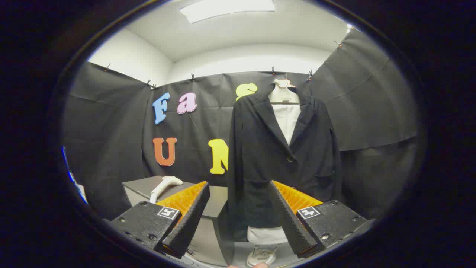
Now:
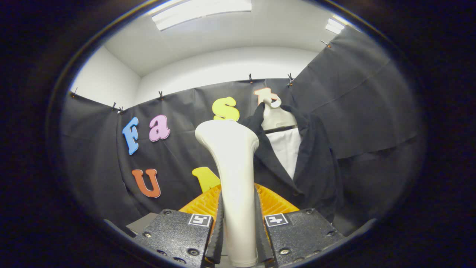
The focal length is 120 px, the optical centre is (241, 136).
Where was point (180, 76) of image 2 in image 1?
[212, 63]
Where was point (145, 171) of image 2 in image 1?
[166, 139]
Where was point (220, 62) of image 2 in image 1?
[249, 54]
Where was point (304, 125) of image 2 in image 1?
[304, 102]
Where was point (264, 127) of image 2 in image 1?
[270, 99]
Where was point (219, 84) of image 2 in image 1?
[246, 72]
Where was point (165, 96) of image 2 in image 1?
[196, 78]
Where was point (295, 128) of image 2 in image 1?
[297, 104]
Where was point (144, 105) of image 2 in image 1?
[176, 83]
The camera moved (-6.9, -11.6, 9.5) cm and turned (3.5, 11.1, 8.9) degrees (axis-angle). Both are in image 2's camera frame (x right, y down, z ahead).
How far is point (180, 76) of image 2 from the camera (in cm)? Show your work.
Same point in image 1: (212, 63)
Lens distortion: too large to triangulate
Depth by eye ≈ 114.4 cm
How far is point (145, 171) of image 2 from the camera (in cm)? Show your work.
Same point in image 1: (166, 139)
Lens distortion: too large to triangulate
Depth by eye ≈ 70.9 cm
